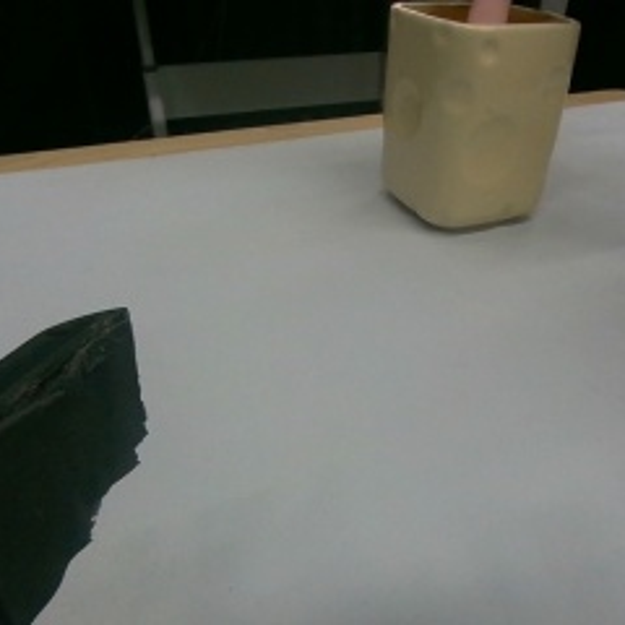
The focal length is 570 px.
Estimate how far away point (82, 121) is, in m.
1.533
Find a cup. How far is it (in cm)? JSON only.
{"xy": [477, 79], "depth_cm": 27.6}
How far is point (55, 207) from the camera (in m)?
0.340
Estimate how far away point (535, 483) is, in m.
0.189
